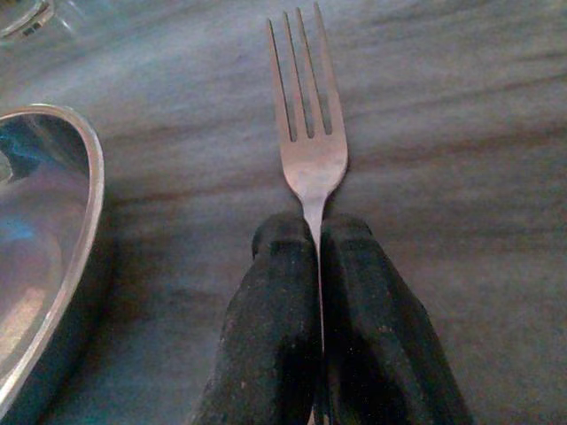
Question: Compare the depth of the surface at (x=560, y=235) and the surface at (x=47, y=71); which is closer to the camera?
Answer: surface at (x=560, y=235)

Question: Can you tell me whether the surface at (x=449, y=272) or the surface at (x=508, y=31) is closer to the camera?
Answer: surface at (x=449, y=272)

Question: Estimate how far from the lens the steel fork at (x=307, y=150) is. (in centimetres)
Answer: 12.5

Question: How far back from the lens is the surface at (x=307, y=204)? (in centimetres)
Answer: 11.5

